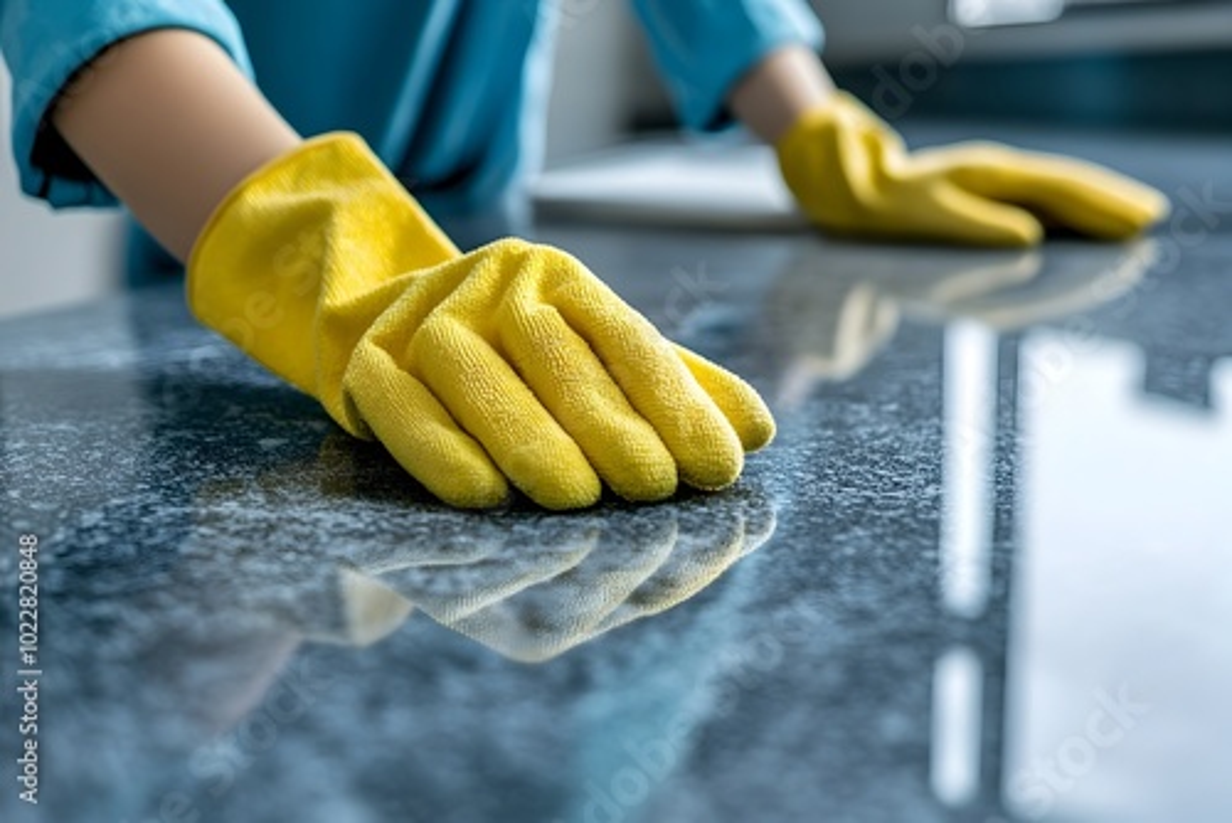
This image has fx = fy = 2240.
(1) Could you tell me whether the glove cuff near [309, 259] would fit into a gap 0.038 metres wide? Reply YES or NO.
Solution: NO
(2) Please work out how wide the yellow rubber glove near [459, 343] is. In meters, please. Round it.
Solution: 0.09
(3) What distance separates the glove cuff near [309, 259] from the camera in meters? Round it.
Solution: 0.87
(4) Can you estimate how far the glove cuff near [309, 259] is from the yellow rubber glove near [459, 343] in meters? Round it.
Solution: 0.12
